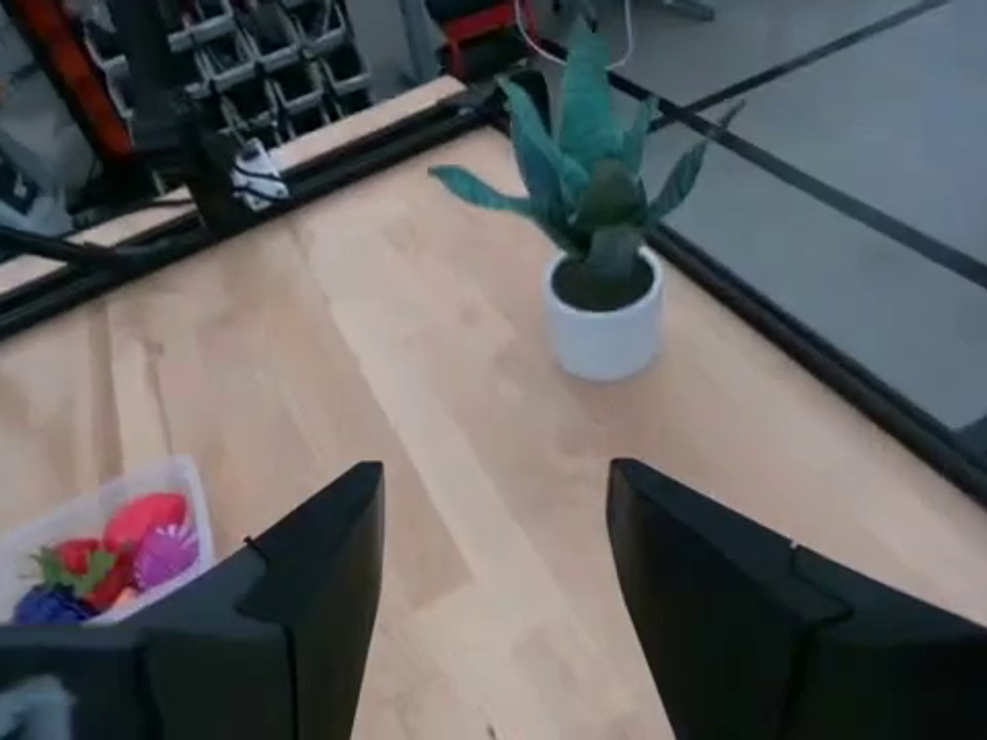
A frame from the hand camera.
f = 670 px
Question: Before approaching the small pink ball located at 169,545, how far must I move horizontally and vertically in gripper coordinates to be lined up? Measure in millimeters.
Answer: left: 197 millimeters and down: 226 millimeters

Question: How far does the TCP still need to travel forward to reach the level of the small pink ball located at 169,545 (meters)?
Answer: 0.303 meters

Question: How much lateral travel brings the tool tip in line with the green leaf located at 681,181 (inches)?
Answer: right: 6.2 inches

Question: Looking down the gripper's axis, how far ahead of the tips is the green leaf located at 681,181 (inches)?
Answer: 14.4 inches

